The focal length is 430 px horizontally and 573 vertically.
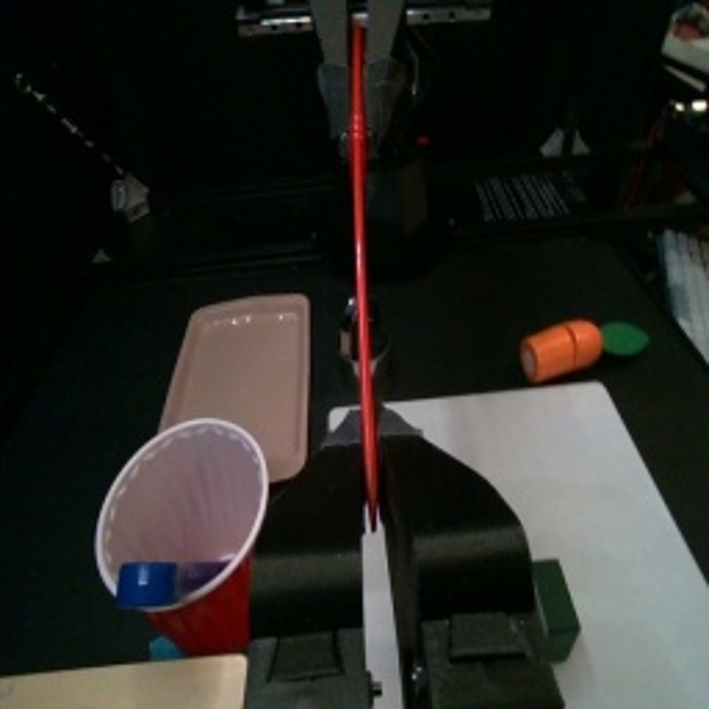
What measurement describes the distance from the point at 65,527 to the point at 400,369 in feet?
0.962

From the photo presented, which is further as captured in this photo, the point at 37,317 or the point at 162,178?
the point at 162,178

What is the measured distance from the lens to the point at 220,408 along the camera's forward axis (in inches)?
15.18

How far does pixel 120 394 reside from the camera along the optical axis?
414 millimetres

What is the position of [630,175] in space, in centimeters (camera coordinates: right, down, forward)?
(41.2, -21.0, 63.3)

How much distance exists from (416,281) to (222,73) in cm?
42.6

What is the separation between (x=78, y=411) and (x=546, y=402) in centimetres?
42.8

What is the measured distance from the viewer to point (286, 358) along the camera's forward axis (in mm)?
416

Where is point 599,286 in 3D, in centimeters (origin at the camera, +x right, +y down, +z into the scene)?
(25.7, -6.0, 44.6)

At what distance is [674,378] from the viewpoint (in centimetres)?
36.3

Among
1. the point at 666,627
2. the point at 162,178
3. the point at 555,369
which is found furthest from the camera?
the point at 162,178

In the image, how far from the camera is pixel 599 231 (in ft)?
1.698

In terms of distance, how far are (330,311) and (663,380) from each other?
31.2 centimetres

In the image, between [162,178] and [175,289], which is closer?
[175,289]

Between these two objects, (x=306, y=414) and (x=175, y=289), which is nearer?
(x=306, y=414)

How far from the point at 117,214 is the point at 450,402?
22.63 inches

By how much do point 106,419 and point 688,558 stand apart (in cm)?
47.0

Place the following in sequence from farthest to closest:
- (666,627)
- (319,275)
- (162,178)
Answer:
(162,178), (319,275), (666,627)

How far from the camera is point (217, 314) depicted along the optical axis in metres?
0.459

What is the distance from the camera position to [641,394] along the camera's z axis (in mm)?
357

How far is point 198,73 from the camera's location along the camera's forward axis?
65.7 centimetres

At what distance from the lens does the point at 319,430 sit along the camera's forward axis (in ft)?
1.207

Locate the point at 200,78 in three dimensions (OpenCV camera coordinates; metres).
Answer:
(-0.241, -0.332, 0.662)
